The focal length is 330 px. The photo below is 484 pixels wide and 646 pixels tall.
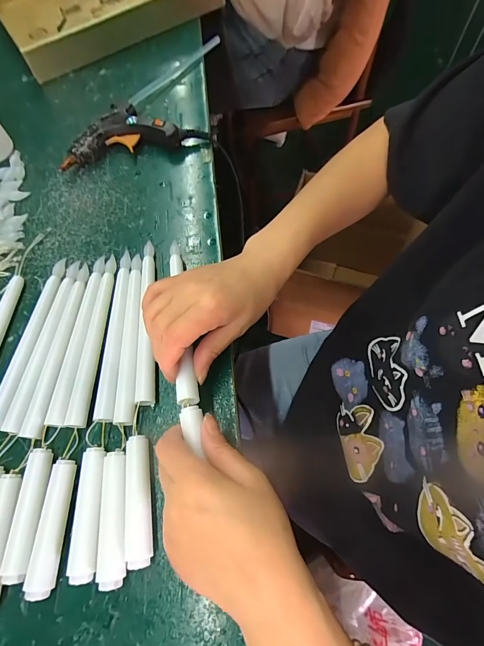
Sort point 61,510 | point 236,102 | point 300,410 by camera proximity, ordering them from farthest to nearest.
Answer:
point 236,102 > point 300,410 > point 61,510

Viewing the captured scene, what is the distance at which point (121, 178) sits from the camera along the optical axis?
0.399m

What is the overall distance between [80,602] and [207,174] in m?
0.415

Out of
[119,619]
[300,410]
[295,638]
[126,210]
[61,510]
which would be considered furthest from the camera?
[300,410]

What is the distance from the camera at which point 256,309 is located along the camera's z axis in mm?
271

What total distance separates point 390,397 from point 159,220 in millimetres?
306

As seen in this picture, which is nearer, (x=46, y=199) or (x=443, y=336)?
(x=443, y=336)

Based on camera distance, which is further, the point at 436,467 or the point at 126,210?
the point at 126,210

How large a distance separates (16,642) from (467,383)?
0.360m

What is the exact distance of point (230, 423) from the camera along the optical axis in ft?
0.891

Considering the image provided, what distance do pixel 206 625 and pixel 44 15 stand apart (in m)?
0.786

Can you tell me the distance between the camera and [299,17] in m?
0.654

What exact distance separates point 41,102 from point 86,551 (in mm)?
545

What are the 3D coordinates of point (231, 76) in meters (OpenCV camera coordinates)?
(-0.025, -0.625, 0.880)

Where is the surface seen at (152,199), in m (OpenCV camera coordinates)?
(-0.100, -0.139, 0.382)

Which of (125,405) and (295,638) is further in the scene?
(125,405)

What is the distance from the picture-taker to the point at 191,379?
0.247 m

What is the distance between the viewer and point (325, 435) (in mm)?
432

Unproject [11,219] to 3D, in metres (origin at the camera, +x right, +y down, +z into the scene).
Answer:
(-0.252, -0.112, 0.368)

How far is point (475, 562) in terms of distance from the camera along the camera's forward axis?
0.210 meters

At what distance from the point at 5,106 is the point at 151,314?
434mm

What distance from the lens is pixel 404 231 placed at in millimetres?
316

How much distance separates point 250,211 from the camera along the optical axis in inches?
77.15
